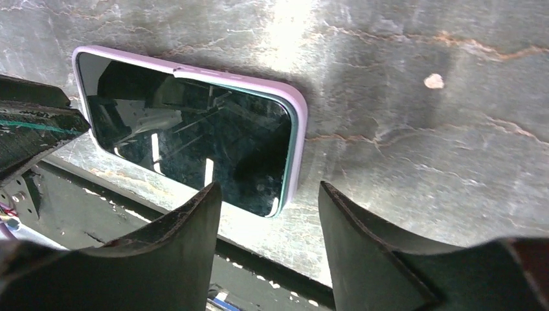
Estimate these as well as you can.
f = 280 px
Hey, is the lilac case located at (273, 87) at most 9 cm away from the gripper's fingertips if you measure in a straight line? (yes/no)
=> yes
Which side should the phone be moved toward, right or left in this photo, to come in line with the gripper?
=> right
